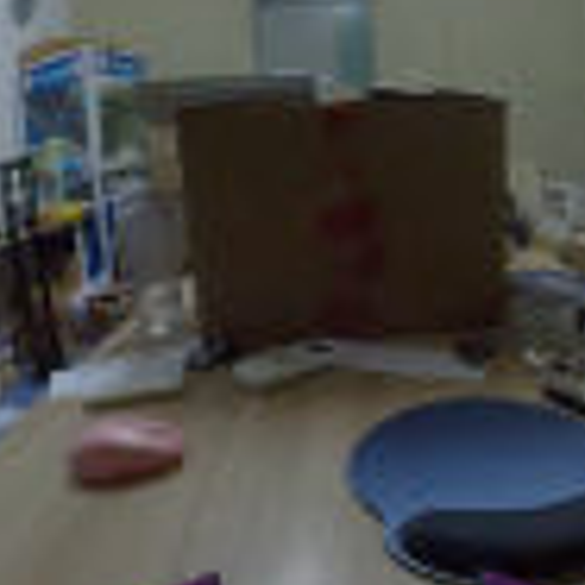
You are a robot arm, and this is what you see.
**Question:** Point to a wooden table.
**Answer:** 261,550

**Question:** Point to a pink mouse, then give the depth in m.
**Answer:** 128,456, 0.44 meters

